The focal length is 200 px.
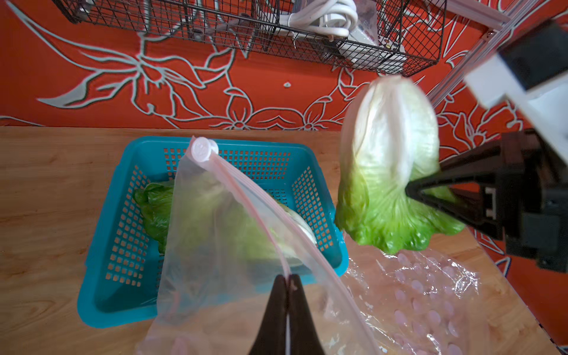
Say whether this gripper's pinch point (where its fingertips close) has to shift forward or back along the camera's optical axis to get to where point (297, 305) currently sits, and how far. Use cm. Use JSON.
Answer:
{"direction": "back", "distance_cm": 2.2}

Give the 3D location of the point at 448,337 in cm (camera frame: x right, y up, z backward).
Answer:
(32.9, -31.8, -40.5)

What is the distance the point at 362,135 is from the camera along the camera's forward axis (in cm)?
19.5

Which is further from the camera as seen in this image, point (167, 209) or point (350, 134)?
point (167, 209)

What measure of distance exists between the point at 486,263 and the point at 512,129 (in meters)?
0.362

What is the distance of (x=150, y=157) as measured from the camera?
0.352m

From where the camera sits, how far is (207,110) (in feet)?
1.683

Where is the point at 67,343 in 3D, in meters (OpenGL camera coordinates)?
(-0.292, -0.213, -0.264)

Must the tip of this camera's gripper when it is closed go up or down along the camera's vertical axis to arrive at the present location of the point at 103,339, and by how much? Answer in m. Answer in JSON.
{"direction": "down", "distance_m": 0.167}

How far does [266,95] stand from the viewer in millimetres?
532

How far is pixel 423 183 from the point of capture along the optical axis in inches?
7.64

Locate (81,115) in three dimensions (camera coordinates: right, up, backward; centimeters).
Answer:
(-44.4, 11.3, -42.8)

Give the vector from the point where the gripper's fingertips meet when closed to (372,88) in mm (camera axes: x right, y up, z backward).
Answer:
(83, 126, -98)

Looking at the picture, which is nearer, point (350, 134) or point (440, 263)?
point (350, 134)

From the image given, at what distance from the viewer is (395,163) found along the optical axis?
0.198m

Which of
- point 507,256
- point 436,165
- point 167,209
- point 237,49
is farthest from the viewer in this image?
point 507,256

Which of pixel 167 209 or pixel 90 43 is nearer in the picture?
pixel 167 209

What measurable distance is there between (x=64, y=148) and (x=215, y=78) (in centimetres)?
33.1

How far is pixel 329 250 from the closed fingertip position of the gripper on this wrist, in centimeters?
30.1

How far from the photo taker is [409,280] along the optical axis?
455mm

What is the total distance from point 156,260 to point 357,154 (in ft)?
1.177

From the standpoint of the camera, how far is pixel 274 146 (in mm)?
423

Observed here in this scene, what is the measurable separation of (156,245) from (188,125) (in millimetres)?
299

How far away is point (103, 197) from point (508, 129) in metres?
1.018

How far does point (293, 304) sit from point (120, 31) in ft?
1.594

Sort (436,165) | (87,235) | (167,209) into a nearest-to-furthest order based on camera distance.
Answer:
(436,165) < (167,209) < (87,235)

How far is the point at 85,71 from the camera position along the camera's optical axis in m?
0.372
